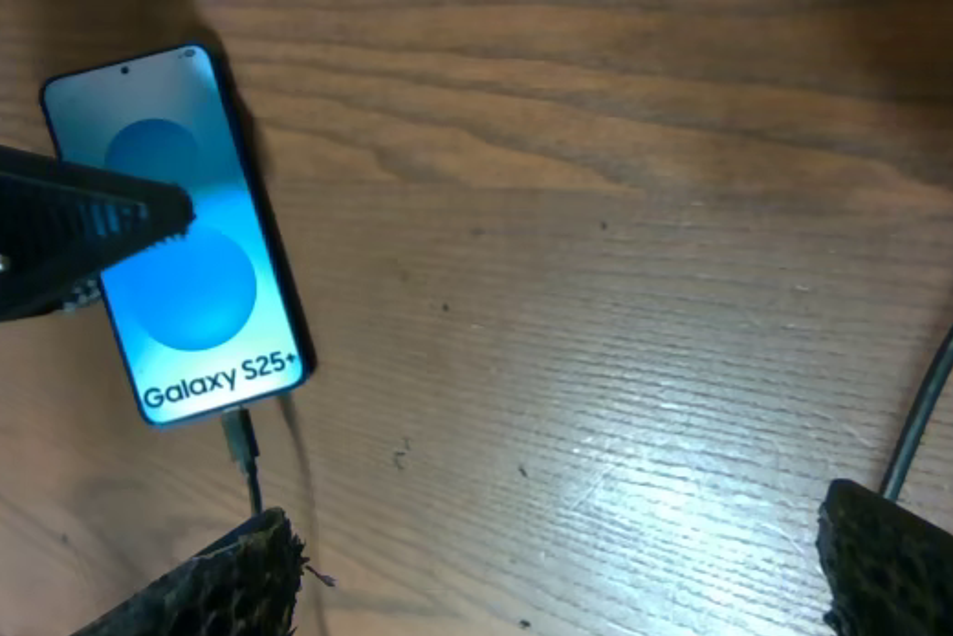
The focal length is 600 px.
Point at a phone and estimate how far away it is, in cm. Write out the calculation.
Position in the image: (143, 120)
Opposite edges: (126, 61), (231, 405)
Size in the image = √((231 - 126)² + (405 - 61)²) = 360 px
Physical size ≈ 15.5 cm
Depth = focal length · physical size / size in the image = 600 · 15.5 / 360 = 25.8 cm
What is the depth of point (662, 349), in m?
0.193
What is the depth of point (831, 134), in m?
0.162
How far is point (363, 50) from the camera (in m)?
0.226
